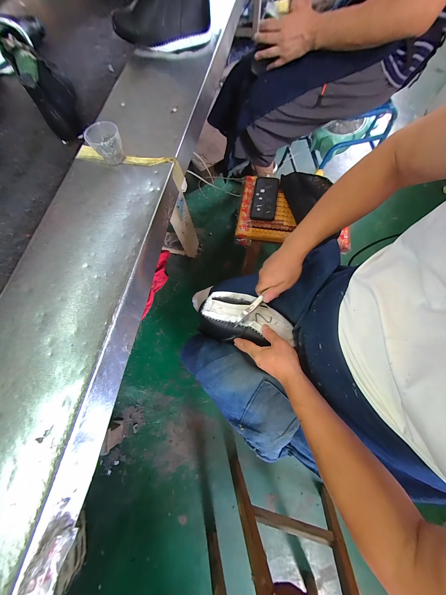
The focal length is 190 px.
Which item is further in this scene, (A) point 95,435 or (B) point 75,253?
(B) point 75,253

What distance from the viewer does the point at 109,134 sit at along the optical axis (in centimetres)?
38.5

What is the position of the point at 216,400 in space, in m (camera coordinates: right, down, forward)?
(-0.016, 0.247, 0.467)

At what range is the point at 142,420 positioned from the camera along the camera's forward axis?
0.91 meters

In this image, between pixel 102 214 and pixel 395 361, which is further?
pixel 102 214

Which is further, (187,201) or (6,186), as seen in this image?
(187,201)

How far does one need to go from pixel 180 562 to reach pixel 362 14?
1.83 meters

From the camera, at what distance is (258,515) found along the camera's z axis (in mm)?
606

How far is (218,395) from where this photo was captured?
455 millimetres

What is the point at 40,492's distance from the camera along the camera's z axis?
0.27 m

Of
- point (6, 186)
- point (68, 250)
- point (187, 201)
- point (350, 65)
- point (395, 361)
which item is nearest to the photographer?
point (395, 361)

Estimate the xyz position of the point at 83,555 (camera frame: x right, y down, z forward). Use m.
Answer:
(-0.549, 1.016, 0.764)

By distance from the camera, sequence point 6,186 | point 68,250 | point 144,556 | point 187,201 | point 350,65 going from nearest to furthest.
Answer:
point 68,250
point 6,186
point 350,65
point 144,556
point 187,201

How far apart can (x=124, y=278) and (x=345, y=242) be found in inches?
24.11

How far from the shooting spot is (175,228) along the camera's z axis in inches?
31.45

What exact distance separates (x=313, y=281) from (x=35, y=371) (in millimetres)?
531

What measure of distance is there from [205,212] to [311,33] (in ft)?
2.57

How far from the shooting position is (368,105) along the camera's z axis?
2.226 ft

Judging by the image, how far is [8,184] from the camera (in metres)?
0.46

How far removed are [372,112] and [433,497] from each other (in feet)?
3.60

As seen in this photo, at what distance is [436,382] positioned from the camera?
172 millimetres

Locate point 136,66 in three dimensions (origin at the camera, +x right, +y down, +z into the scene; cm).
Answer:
(-25.2, -66.9, 56.2)

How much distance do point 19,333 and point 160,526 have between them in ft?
3.22
